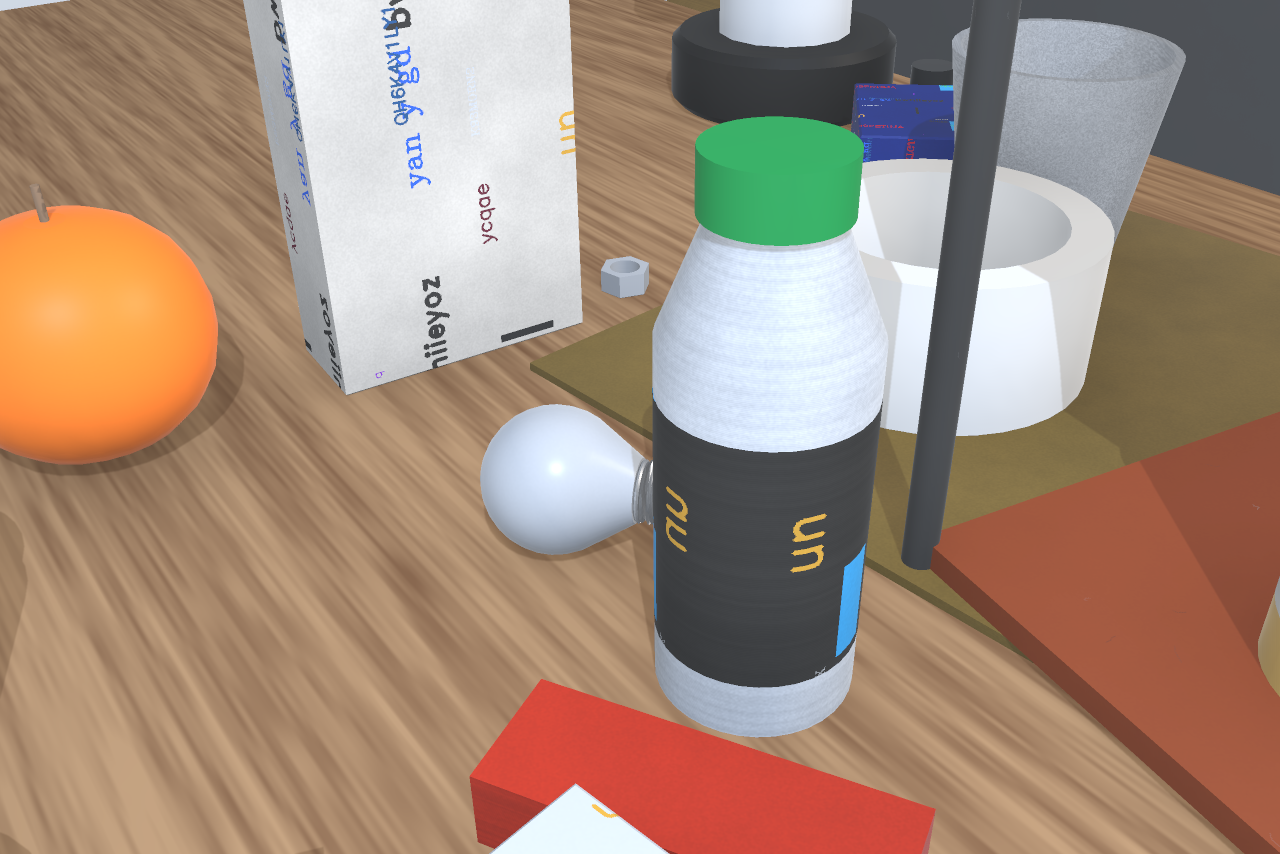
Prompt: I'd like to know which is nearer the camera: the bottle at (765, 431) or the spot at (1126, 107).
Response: I'd say the bottle at (765, 431).

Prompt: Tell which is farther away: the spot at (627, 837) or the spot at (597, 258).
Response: The farther one is the spot at (597, 258).

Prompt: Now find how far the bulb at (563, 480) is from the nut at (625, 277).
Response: Estimated: 160mm.

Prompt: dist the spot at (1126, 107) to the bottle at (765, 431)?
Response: Around 242mm.

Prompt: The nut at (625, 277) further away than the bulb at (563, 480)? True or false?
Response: True

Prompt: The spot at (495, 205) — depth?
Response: Its depth is about 390mm.

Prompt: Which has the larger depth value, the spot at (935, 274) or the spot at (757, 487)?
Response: The farther one is the spot at (935, 274).

